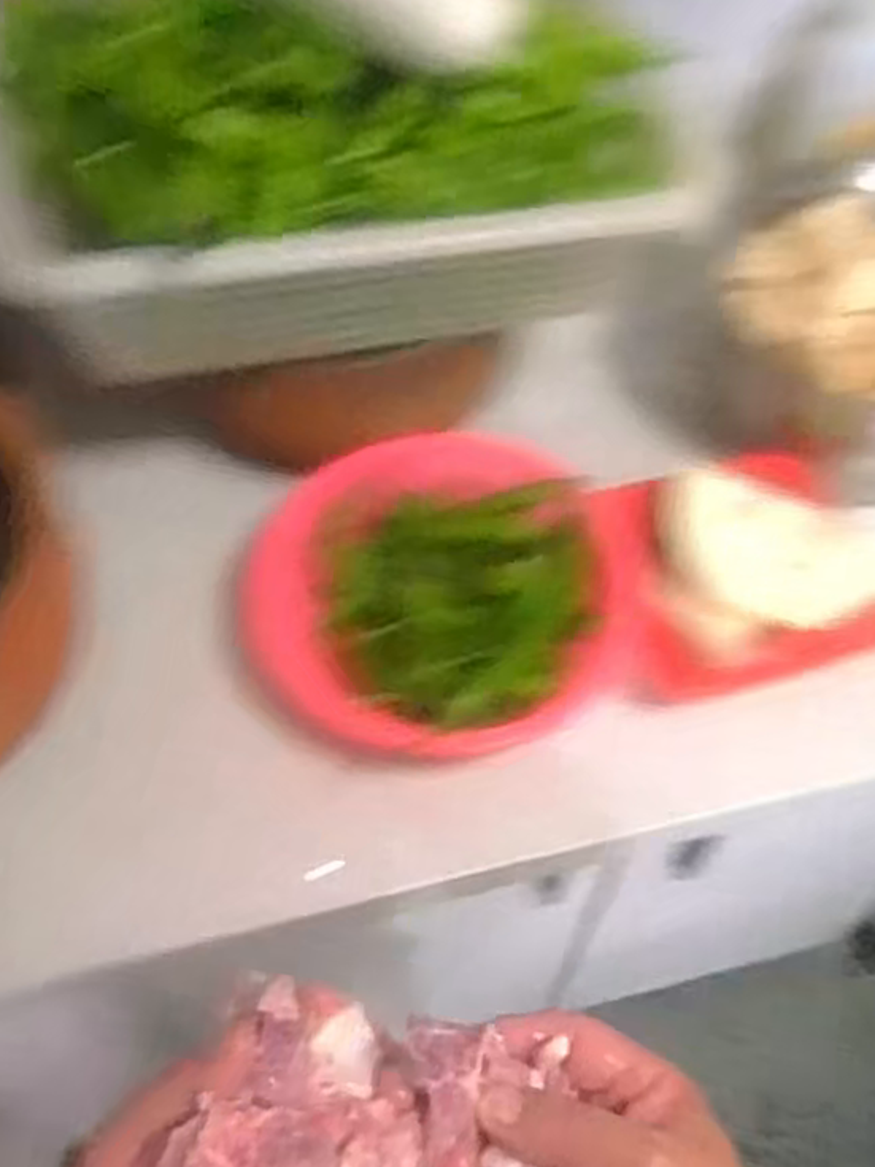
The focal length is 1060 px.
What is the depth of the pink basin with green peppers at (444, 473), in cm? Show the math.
Endpoints: (235, 595), (636, 595)
True size ≈ 27.6 cm
Size in the image = 636 - 235 = 401 px
Depth = focal length × true size / size in the image = 1060 × 27.6 / 401 = 73.0 cm
